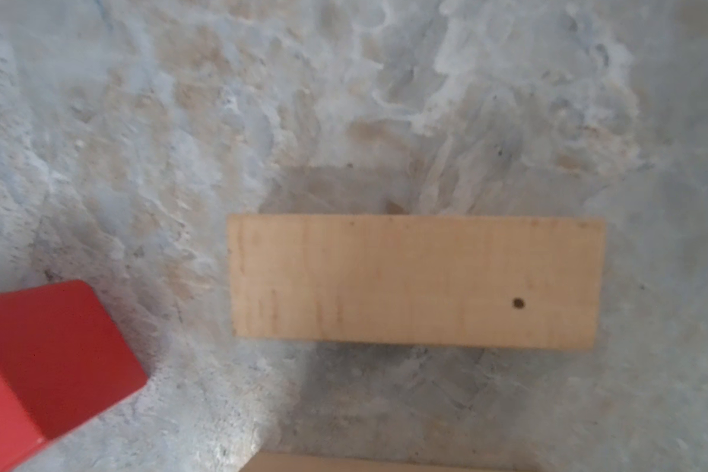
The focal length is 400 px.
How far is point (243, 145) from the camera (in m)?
0.09
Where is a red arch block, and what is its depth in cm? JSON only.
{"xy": [22, 362], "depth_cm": 7.9}
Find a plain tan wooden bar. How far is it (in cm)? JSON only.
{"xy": [461, 281], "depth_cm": 8.0}
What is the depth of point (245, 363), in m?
0.10
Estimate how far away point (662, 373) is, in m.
0.09
